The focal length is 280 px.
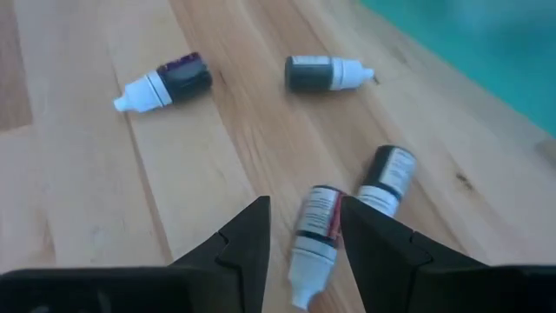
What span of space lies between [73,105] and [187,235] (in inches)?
3.69

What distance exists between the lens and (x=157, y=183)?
0.13 metres

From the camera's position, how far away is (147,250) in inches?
4.78

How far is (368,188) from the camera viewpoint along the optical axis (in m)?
0.13

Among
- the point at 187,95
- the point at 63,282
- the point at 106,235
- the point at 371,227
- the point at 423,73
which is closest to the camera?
the point at 63,282

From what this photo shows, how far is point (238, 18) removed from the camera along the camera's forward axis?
18.1cm

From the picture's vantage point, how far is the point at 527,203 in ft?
0.47

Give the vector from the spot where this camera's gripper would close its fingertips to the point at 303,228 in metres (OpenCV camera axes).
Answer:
(0.000, 0.010, 0.007)

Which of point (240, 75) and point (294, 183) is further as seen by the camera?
point (240, 75)

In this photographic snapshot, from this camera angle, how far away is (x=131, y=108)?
13.9cm

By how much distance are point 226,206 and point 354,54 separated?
12.2 centimetres

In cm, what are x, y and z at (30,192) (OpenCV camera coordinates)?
(-11.3, 1.6, 12.7)

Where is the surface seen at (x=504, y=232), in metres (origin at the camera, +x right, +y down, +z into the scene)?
(0.110, 0.036, 0.137)

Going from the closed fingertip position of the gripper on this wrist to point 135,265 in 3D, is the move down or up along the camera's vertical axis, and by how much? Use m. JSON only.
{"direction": "down", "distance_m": 0.027}

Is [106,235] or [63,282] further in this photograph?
[106,235]

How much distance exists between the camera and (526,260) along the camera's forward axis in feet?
0.43

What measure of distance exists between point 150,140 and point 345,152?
0.328 feet

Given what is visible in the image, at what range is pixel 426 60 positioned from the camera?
0.588 feet

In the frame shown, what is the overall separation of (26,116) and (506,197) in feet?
0.82

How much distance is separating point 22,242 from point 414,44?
0.774ft

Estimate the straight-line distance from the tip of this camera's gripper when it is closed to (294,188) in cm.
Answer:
2.9

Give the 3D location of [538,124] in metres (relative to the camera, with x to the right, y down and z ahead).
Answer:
(0.152, -0.020, 0.164)

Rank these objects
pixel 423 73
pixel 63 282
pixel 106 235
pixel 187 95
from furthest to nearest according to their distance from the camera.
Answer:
pixel 423 73
pixel 187 95
pixel 106 235
pixel 63 282

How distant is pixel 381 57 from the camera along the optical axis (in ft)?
0.58

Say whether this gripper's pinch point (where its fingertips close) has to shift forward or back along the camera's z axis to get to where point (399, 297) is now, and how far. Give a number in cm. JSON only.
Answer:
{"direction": "back", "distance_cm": 4.5}

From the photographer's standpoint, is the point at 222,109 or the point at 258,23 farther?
the point at 258,23

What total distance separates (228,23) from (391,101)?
0.11 m
